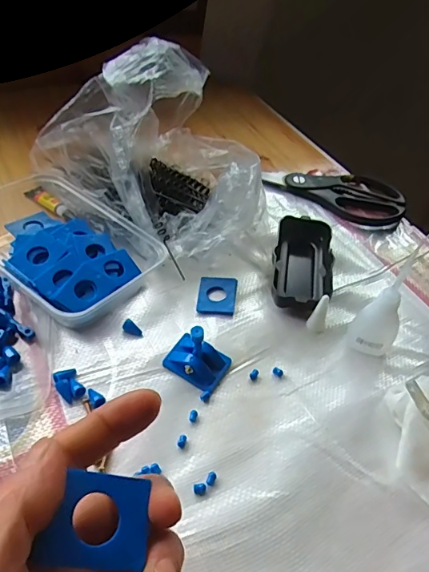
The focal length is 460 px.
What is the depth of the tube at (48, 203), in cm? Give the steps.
Edge pixels: (30, 190), (72, 218)
Real span ≈ 5.1 cm
Span in pixels = √((72 − 30)² + (218 − 190)²) = 50 px
Depth = focal length × real span ÷ span in pixels = 460 × 5.1 ÷ 50 = 46.9 cm
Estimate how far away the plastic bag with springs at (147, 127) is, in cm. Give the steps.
Edge pixels: (61, 108), (267, 233)
Real span ≈ 22.8 cm
Span in pixels = √((267 − 61)² + (233 − 108)²) = 241 px
Depth = focal length × real span ÷ span in pixels = 460 × 22.8 ÷ 241 = 43.5 cm
